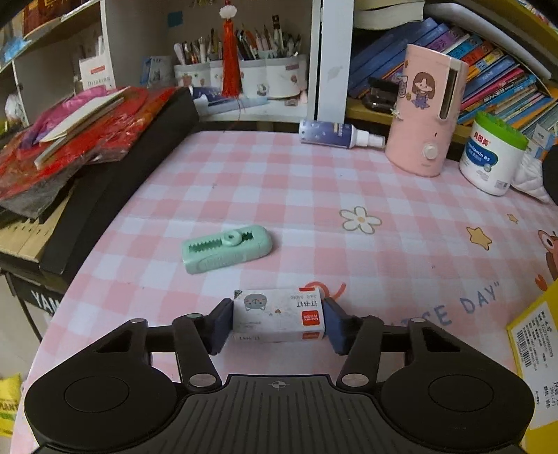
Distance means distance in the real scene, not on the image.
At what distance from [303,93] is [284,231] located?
1.350 feet

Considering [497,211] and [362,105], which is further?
[362,105]

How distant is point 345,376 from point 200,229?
18.9 cm

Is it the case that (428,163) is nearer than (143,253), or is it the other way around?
(143,253)

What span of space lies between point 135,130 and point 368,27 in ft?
1.148

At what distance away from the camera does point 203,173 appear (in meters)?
0.287

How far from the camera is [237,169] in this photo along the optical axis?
29.1 centimetres

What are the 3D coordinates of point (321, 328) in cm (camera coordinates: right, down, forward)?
(2.4, 5.1, 14.5)

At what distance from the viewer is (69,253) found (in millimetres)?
185

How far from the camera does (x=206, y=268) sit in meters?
0.188

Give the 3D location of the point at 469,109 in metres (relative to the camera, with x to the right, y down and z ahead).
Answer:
(0.356, -0.248, 0.346)

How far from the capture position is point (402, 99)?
25.9 cm

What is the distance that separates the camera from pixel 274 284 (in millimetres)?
185

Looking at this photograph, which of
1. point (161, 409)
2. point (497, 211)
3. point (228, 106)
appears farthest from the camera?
point (228, 106)

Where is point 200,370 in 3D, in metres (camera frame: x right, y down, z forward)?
(-0.022, 0.036, 0.065)

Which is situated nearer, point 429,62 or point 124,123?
point 429,62

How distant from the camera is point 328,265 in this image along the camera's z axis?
197mm

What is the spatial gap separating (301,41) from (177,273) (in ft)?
1.789

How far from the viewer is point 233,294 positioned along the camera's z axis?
0.178 metres

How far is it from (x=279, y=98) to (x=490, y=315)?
0.531 m

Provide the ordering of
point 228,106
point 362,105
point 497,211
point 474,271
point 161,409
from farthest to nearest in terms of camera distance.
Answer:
point 228,106 > point 362,105 > point 497,211 > point 474,271 > point 161,409

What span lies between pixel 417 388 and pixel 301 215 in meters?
0.195

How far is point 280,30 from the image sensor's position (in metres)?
0.423
